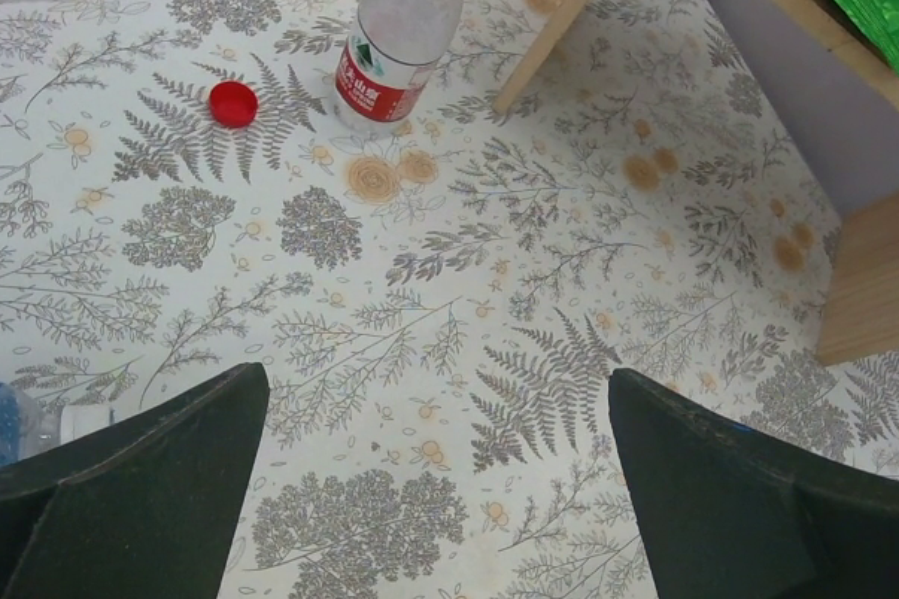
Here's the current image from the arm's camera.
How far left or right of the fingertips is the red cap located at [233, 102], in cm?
About 14.5 centimeters to the left.

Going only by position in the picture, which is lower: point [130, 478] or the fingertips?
Point [130, 478] is lower in the picture.

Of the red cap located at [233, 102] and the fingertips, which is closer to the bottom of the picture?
The fingertips are nearer the bottom of the picture than the red cap located at [233, 102].

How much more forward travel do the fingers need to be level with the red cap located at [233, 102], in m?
Looks like 0.287 meters.

